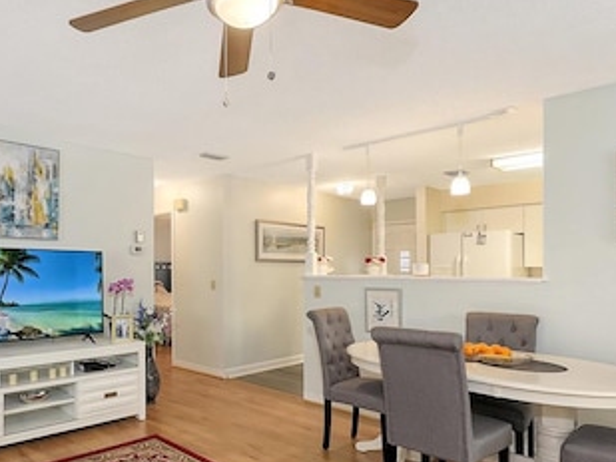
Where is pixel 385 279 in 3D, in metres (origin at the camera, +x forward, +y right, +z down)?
(4.18, 0.56, 0.43)

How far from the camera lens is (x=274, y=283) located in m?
6.00

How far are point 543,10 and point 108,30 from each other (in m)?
1.91

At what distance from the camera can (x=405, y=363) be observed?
7.96 ft

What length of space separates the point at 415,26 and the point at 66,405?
3.25m

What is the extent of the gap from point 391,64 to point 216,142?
68.4 inches

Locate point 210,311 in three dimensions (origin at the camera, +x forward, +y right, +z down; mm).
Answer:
(5439, -1231, 982)

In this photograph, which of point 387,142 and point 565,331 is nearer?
point 565,331

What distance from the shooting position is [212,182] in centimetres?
559

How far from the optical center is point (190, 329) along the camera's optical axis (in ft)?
18.3

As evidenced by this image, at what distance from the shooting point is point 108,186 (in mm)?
3977

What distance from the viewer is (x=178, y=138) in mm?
3860

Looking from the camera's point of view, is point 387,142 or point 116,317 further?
point 387,142

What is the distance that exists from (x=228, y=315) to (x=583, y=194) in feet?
11.1

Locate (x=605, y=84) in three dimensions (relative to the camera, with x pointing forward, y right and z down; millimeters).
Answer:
(3471, 1643, -835)

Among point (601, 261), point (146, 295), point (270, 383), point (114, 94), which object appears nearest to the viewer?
point (114, 94)

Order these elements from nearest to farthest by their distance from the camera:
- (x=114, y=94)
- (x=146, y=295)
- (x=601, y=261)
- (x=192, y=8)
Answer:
(x=192, y=8), (x=114, y=94), (x=601, y=261), (x=146, y=295)

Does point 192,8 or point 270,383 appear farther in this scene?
point 270,383

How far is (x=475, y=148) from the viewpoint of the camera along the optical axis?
4.94 metres

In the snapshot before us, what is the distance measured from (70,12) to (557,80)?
2.78 metres

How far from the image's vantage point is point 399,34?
2526 millimetres

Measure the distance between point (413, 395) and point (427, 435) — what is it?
198 millimetres

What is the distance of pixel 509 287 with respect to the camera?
12.0ft
